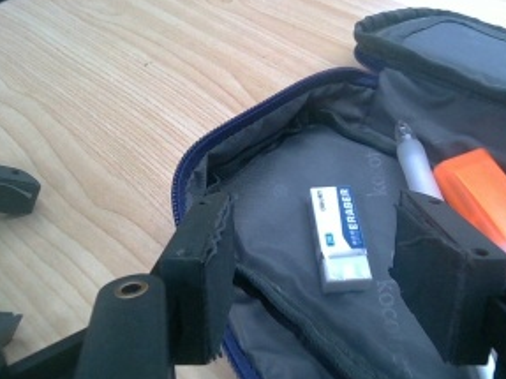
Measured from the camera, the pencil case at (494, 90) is 6 inches away.
